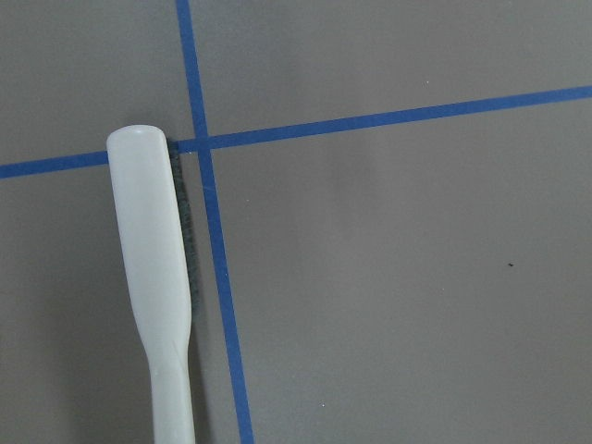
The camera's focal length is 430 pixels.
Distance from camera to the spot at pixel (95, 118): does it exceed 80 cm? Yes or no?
No.
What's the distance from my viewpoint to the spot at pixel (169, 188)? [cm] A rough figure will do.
Close to 29 cm.
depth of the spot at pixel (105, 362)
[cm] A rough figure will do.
Depth: 32 cm.
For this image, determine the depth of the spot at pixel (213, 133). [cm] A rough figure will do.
I'd estimate 33 cm.
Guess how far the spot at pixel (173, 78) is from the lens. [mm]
That's 329 mm.
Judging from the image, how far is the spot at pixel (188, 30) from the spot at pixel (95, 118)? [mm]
It comes to 98 mm.
